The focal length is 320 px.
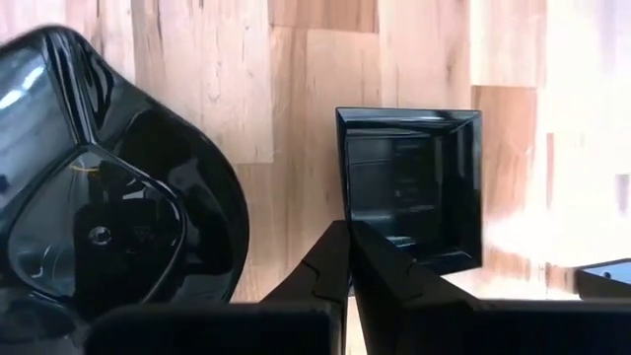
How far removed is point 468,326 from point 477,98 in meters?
0.12

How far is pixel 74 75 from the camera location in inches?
3.37

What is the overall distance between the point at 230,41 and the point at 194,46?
0.039 ft

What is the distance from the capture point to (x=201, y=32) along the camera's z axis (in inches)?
4.19

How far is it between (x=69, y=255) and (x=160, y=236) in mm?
26

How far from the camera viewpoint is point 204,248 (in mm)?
106

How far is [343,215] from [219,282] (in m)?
0.05

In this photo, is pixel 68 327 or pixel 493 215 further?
pixel 493 215

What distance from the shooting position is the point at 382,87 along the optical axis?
0.12m

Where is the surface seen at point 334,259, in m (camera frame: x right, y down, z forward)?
(0.003, 0.019, 0.075)

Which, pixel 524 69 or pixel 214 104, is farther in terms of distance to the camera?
pixel 524 69

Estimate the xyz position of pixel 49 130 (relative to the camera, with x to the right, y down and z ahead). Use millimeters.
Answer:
(-75, -13, 88)

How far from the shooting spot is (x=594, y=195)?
0.521ft

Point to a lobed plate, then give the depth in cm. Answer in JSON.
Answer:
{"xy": [99, 206], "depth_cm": 9.8}

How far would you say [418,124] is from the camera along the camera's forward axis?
0.389ft

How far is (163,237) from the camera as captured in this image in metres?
0.10

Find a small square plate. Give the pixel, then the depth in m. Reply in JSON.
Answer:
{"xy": [409, 187], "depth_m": 0.123}

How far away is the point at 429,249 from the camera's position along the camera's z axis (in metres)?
0.12
